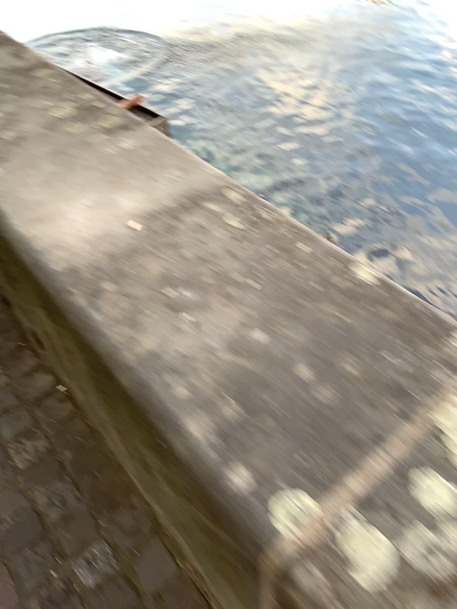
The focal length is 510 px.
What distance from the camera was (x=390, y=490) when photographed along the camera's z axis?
22.9 inches

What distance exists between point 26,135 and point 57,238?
0.46 m

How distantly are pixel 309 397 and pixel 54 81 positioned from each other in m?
1.29

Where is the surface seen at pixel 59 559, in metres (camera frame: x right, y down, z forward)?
(-0.40, 0.61, 1.21)

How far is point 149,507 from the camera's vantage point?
4.12ft

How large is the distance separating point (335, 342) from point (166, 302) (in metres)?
0.27

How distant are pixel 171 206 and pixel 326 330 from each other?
42 cm

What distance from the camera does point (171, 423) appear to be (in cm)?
66

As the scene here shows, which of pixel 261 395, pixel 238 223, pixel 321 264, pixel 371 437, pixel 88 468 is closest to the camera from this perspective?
pixel 371 437

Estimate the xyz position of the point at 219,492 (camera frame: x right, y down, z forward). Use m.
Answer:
(-0.01, 0.23, 0.61)

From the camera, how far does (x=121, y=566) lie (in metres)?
1.19

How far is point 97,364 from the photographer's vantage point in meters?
0.88

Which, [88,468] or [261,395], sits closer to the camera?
[261,395]

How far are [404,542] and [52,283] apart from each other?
66 cm

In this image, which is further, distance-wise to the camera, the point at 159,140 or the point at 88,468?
the point at 88,468

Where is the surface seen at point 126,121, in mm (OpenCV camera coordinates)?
(-257, -452, 1268)

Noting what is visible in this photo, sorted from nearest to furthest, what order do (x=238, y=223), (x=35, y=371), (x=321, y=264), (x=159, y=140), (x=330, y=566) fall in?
(x=330, y=566), (x=321, y=264), (x=238, y=223), (x=159, y=140), (x=35, y=371)

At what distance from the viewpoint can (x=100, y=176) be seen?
43.1 inches

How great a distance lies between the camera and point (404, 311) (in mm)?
765

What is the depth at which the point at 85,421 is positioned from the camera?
147 cm

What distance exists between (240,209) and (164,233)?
151 millimetres

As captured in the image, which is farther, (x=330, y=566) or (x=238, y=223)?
(x=238, y=223)

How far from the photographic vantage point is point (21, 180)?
3.63 feet
